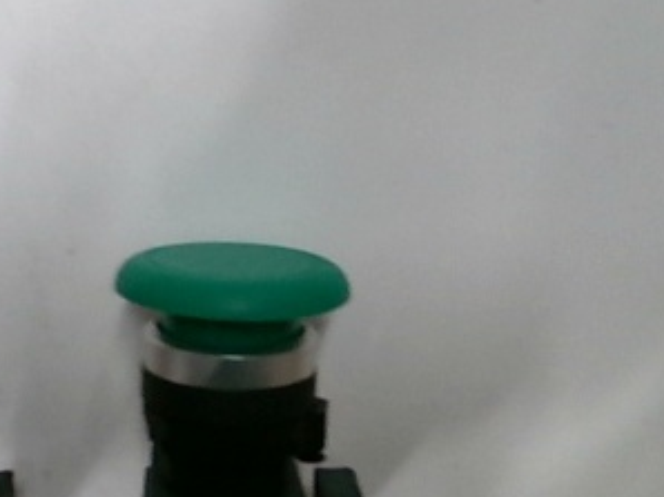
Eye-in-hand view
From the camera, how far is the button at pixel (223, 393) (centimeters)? 13.9 cm
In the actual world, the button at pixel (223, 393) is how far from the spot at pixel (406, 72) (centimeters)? 6.9 cm
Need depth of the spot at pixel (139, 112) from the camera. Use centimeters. 15.7 cm
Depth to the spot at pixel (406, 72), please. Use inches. 6.4 in
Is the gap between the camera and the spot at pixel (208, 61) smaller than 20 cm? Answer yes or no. yes
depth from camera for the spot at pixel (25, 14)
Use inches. 5.9 in
